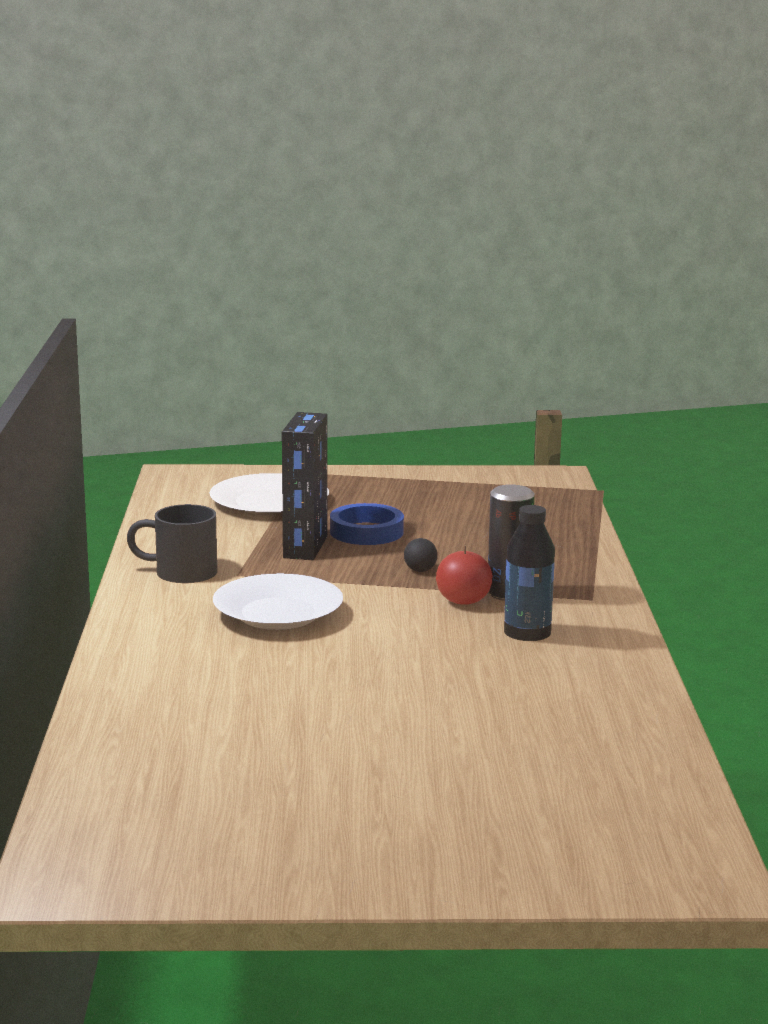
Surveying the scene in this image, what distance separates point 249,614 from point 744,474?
3.403 metres

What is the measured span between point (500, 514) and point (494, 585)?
9.3 cm

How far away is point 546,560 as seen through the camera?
1904 millimetres

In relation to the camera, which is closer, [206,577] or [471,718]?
[471,718]

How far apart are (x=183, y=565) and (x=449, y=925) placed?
79.8cm

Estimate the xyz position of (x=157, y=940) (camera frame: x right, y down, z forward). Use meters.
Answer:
(-0.187, 0.354, 1.392)

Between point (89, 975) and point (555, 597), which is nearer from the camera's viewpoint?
point (555, 597)

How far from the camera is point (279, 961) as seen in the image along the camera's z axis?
2.720 meters

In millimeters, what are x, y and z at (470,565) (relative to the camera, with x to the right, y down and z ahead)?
(103, 64, 2003)

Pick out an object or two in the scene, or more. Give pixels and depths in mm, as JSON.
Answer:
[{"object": "box", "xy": [305, 485], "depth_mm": 2133}]

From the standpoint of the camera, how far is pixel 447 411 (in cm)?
555.4

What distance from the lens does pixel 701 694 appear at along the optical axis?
12.058 ft

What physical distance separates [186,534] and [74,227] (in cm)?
313.4

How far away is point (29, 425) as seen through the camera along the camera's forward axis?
6.904ft

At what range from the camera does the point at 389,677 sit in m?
1.836

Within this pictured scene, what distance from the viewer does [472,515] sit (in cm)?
233.6

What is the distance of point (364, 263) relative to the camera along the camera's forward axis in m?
5.304
